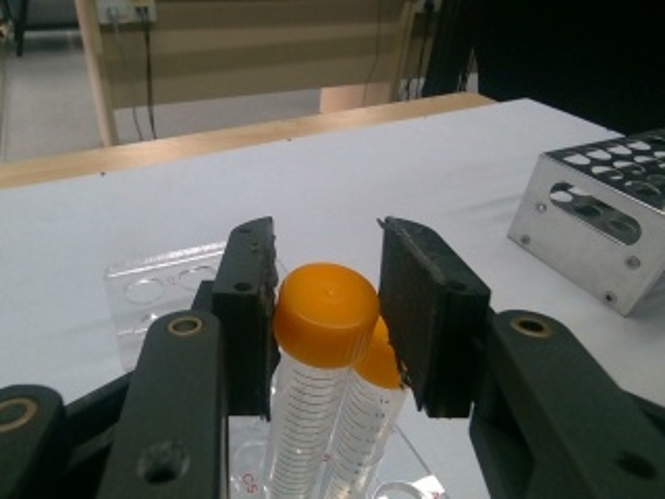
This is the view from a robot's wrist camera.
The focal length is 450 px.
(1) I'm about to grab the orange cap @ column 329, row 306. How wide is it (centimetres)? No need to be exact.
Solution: It's about 2 cm across.
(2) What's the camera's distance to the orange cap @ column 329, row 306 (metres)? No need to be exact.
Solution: 0.09 m from the camera.
